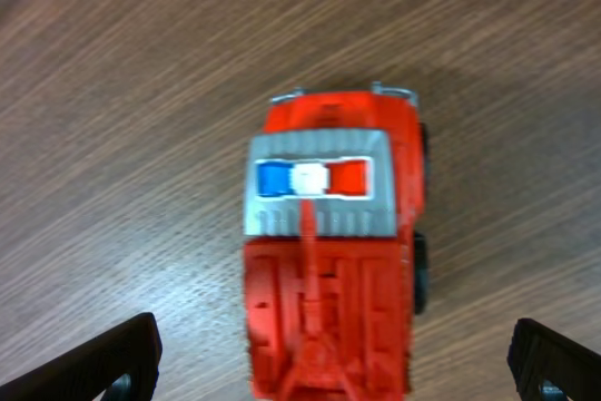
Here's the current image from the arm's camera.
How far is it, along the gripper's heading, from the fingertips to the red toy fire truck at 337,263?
7 millimeters
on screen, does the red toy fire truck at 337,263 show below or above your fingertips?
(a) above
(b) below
(a)
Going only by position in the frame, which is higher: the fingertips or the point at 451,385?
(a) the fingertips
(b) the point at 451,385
(a)
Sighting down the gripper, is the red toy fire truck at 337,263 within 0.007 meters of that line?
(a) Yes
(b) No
(b)
